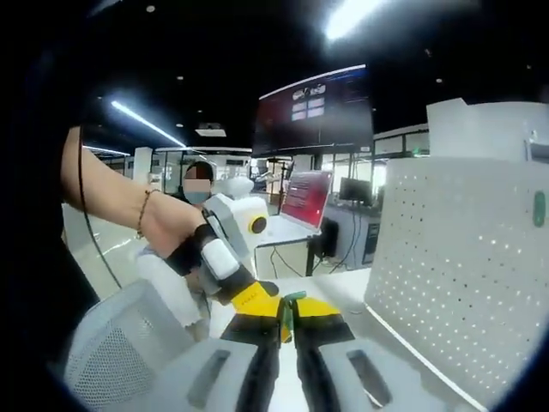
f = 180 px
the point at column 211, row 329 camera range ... 293 millimeters
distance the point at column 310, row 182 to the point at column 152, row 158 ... 5870 millimeters
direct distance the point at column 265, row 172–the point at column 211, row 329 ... 5093 millimeters
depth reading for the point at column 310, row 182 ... 778 millimeters
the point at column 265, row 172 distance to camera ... 5187 millimeters
